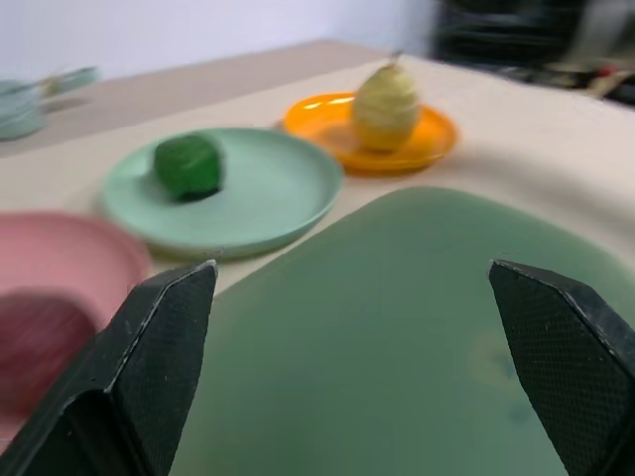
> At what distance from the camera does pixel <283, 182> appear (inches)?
14.5 in
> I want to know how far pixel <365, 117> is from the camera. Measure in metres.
0.401 m
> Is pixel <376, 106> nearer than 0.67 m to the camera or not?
yes
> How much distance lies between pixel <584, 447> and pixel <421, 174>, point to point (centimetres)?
35.8 cm
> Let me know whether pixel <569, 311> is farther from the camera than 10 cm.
no
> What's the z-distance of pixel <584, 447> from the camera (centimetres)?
6.6 cm
